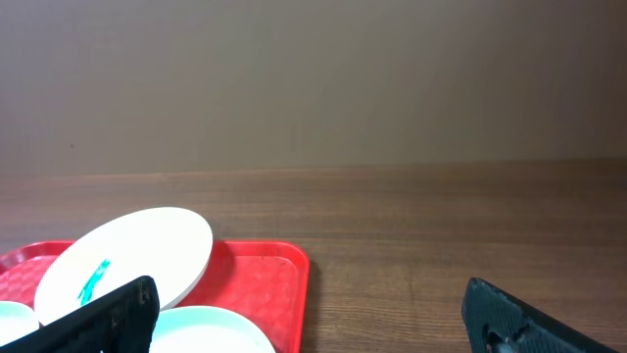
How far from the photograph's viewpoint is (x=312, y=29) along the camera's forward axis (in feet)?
1.702

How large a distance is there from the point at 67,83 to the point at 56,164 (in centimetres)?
19.1

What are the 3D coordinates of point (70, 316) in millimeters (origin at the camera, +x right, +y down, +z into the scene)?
(-51, 30, 67)

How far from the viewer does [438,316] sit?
29.9 cm

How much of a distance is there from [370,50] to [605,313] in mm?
444

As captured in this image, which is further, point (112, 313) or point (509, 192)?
point (509, 192)

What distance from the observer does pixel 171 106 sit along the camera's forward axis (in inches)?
23.47

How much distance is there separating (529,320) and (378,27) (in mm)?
522

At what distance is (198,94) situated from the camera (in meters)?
0.581

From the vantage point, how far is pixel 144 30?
1.770 feet

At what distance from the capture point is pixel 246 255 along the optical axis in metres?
0.396

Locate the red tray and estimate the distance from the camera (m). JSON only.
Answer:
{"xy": [269, 279], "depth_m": 0.355}

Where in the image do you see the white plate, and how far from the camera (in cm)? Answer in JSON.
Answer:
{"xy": [128, 257], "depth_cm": 39.5}

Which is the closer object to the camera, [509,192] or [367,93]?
[509,192]

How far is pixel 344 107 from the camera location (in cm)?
57.2

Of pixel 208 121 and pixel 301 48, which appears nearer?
pixel 301 48

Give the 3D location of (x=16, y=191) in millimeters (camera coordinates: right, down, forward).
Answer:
(-593, 33, 634)

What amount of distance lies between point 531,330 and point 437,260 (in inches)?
12.71

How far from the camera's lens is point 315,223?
1.498 feet
